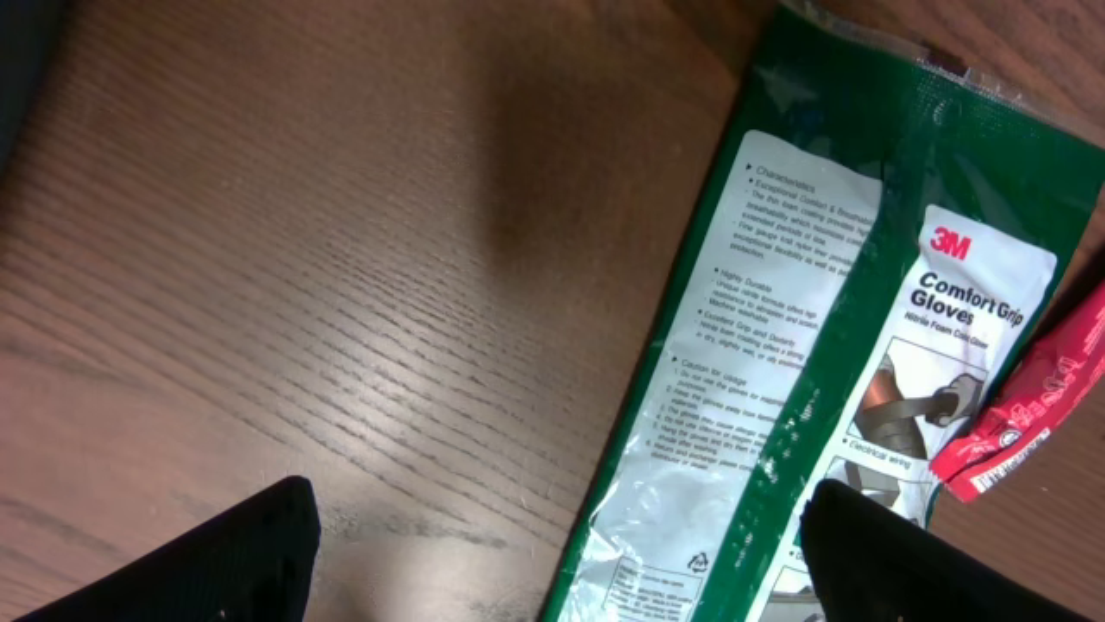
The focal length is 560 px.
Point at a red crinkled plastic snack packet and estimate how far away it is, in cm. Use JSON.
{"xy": [1057, 374], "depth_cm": 20.1}
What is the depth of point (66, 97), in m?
0.176
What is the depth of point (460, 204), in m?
0.190
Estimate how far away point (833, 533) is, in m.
0.085
